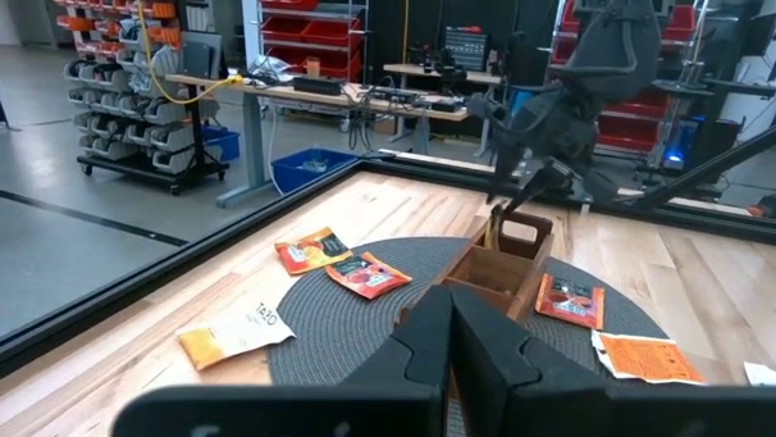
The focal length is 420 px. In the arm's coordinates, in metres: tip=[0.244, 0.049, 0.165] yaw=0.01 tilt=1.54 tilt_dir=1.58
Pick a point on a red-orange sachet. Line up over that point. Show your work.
Red-orange sachet: at (360, 273)
Where the gripper would land: below the picture
Error right in the picture ≈ -0.053 m
Error up in the picture ≈ 0.307 m
Picture right, in the arm's axes = (cos(yaw), sin(yaw)) = (cos(0.01), sin(0.01)) = (1.000, 0.010)
Picture up, in the arm's axes = (-sin(yaw), cos(yaw)) = (-0.010, 1.000)
Move = error right × picture right + error up × picture up = -0.053 × (1.000, 0.010) + 0.307 × (-0.010, 1.000) = (-0.056, 0.306) m
New position = tip + move = (0.244, 0.049) + (-0.056, 0.306) = (0.188, 0.355) m
Length of the move = √((-0.056)² + 0.306²) = 0.311 m
Lined up already (within 0.02 m)? 0.311 ≥ 0.02, so no
